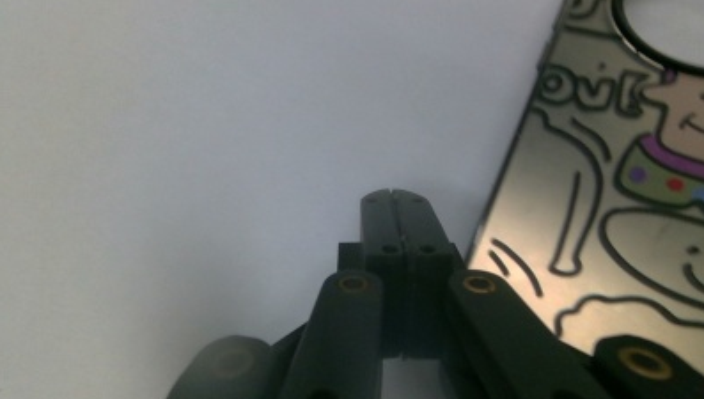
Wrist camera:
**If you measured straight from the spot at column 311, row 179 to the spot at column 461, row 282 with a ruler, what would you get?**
Just about 73 mm.

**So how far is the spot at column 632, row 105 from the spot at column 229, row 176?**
Somewhere around 129 mm.

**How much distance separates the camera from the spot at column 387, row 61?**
Roughly 142 mm.

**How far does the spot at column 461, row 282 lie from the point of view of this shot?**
The spot at column 461, row 282 sits about 70 mm away.

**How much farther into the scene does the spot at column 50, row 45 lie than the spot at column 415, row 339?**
109 mm farther.

